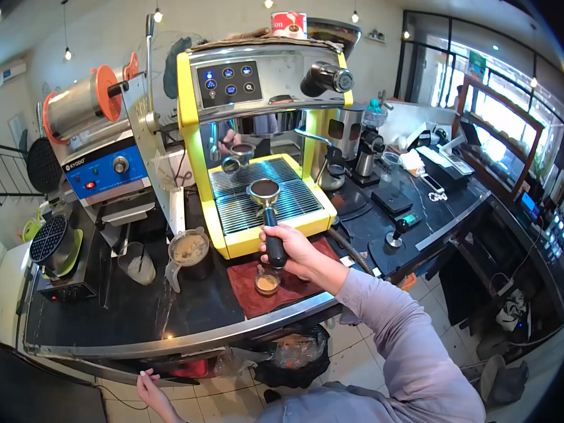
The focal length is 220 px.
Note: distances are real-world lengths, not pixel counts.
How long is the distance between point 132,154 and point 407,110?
116.3 centimetres

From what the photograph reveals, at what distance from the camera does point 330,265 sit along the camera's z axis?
356mm

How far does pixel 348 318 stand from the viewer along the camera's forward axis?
1.386ft

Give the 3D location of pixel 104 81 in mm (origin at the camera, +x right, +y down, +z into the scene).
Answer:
(-306, -234, 231)

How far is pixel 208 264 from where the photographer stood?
53.9cm

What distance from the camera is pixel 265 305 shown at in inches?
18.56

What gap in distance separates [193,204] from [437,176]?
1092 mm

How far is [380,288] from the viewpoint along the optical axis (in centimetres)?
33.2

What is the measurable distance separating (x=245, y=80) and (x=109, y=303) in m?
0.610

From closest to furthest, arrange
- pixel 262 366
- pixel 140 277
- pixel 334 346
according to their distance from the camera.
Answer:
1. pixel 140 277
2. pixel 262 366
3. pixel 334 346

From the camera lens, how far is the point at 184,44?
2.018 m

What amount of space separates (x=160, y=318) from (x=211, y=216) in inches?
11.35

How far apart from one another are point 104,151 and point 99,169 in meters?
0.042

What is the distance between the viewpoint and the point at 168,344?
0.372 meters

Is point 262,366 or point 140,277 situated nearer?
point 140,277

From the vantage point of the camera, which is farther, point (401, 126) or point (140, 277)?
point (401, 126)

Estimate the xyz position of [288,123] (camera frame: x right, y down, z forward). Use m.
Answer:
(0.015, -0.172, 0.404)

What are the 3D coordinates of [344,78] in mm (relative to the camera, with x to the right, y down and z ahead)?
(99, -200, 275)

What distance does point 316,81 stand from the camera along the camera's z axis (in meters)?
0.315

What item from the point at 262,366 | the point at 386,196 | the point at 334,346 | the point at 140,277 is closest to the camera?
the point at 140,277

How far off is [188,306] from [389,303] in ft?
1.438

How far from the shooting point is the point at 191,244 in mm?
490
